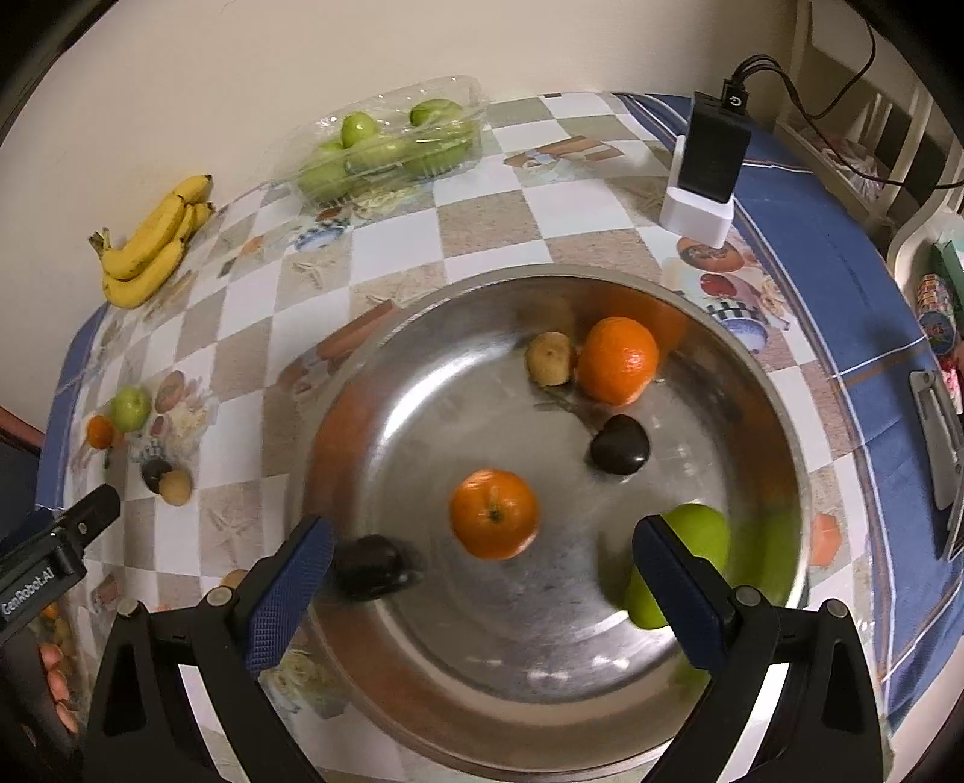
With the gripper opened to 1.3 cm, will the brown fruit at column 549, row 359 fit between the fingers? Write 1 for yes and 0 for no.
0
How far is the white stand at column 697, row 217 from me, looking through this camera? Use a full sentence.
The distance from the camera to the white stand at column 697, row 217 comes out to 18.9 cm.
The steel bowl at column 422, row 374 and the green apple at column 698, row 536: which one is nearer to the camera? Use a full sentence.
In the depth comparison of the steel bowl at column 422, row 374 and the green apple at column 698, row 536, the closer one is the green apple.
